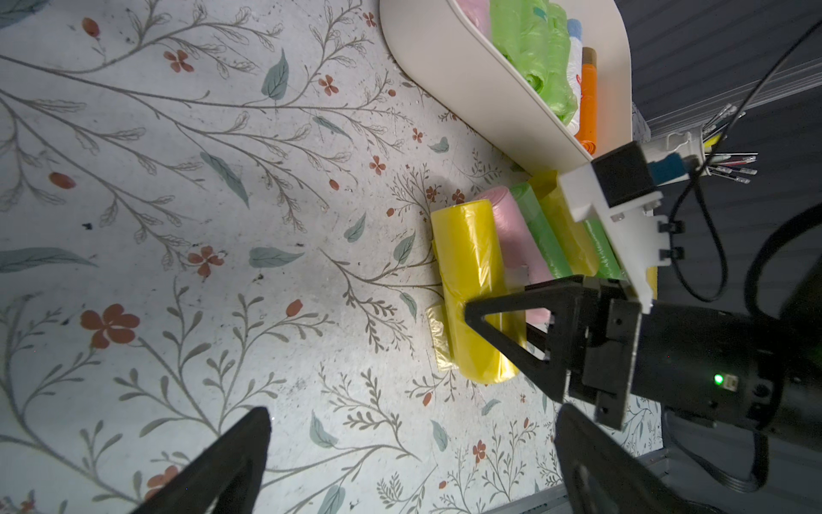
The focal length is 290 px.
how do i move the hand so it points straight at the pink roll at x=503, y=213, left/right and up/down
Measure in inches.
3.2 right; 0.3 up
How far in front of the end effector tip, along its axis, is the cream storage box at x=489, y=89? Measure in inches.
8.4
Along the approach direction, how far must the gripper still advance to reach the pink roll at x=503, y=213? Measure in inches.
6.9
is the cream storage box at x=489, y=89 more right than the gripper fingers
Yes or no?
yes
